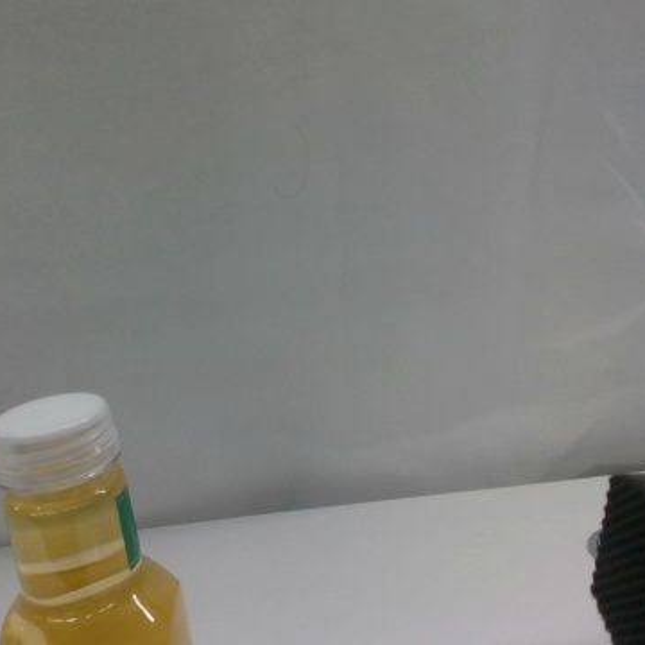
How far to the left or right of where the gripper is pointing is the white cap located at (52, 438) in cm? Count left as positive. 6.0
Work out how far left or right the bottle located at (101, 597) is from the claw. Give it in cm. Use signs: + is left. 4.7
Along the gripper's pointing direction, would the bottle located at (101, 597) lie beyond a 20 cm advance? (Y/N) N.
